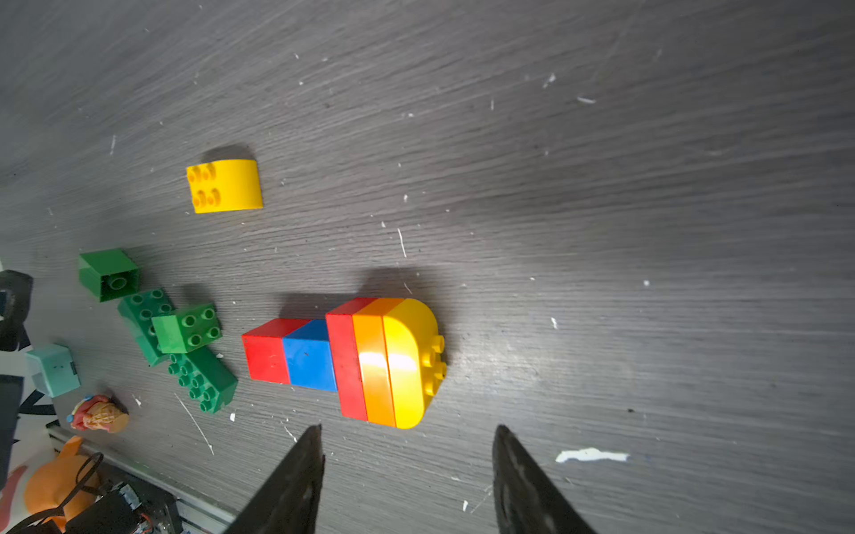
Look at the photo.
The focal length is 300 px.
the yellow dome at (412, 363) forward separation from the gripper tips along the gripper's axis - 5.2 cm
